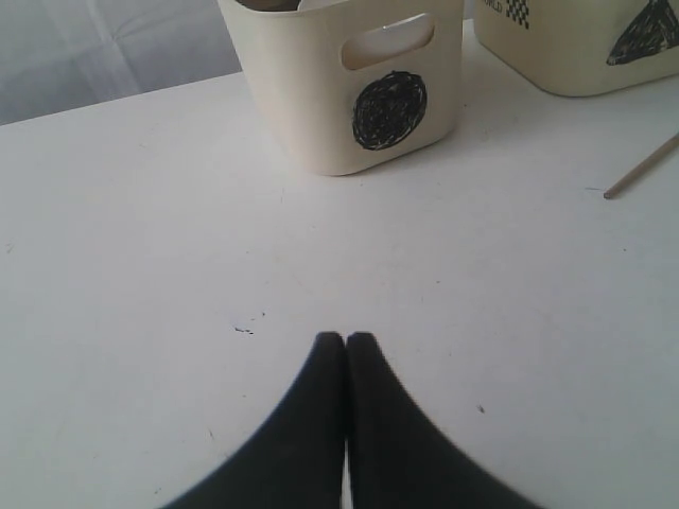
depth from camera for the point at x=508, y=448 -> 25.2 centimeters
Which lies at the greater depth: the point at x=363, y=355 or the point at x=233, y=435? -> the point at x=233, y=435
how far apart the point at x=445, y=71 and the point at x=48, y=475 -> 38.8 centimeters
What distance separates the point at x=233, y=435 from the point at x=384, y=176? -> 25.7 centimeters
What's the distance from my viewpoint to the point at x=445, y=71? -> 43.3 centimeters
